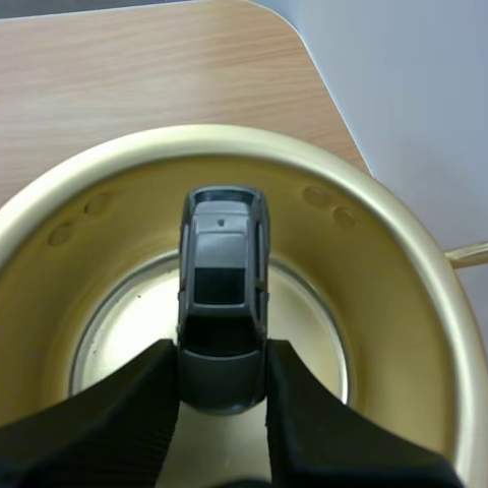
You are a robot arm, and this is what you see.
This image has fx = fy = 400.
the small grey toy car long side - 6.5 cm
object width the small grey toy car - 2.4 cm
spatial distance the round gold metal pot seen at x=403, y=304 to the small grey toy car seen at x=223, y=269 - 7.4 cm
